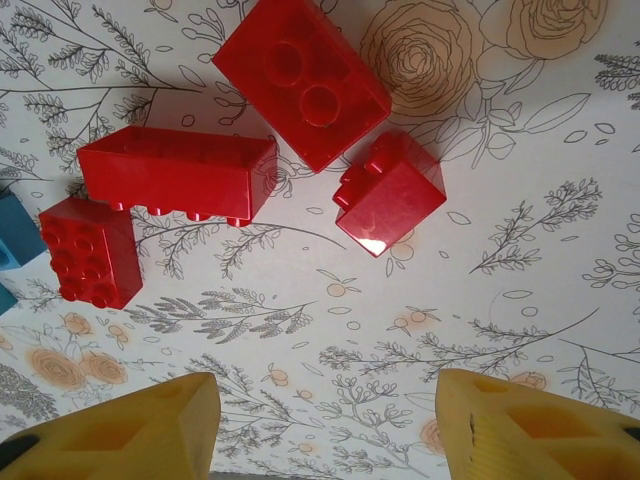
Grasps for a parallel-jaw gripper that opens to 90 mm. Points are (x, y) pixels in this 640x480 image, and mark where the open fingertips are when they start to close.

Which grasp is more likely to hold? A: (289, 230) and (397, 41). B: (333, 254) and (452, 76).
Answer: B

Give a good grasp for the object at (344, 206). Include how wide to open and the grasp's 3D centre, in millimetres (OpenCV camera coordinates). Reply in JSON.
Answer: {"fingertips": [[337, 131], [430, 220]], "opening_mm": 48, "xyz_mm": [23, -23, 143]}

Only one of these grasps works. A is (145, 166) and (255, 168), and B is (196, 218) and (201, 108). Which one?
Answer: B

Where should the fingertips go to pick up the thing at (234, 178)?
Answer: [[188, 106], [202, 220]]

